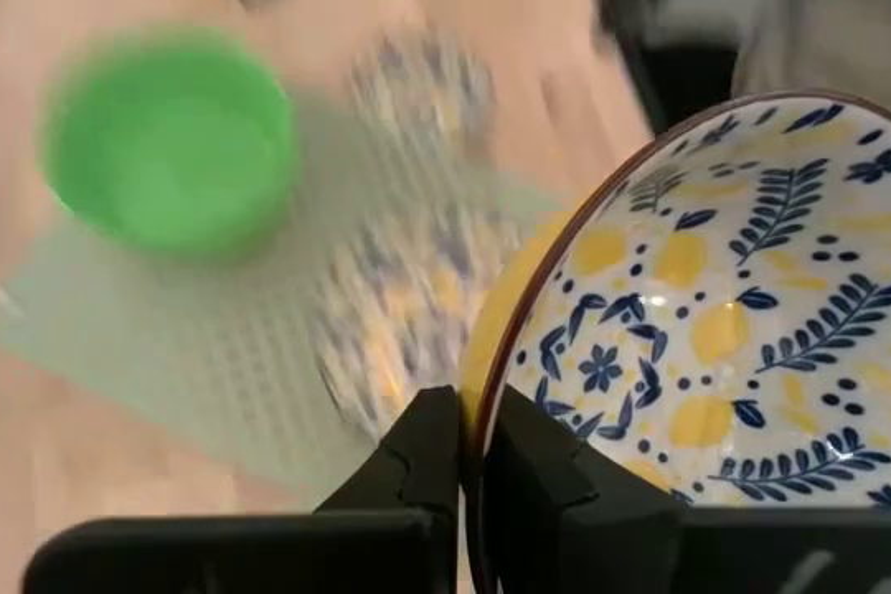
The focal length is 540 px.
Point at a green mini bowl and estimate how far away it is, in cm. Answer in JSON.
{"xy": [167, 134], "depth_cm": 30.2}
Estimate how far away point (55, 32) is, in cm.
35.4
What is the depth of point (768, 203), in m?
0.132
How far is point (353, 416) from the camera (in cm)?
28.0
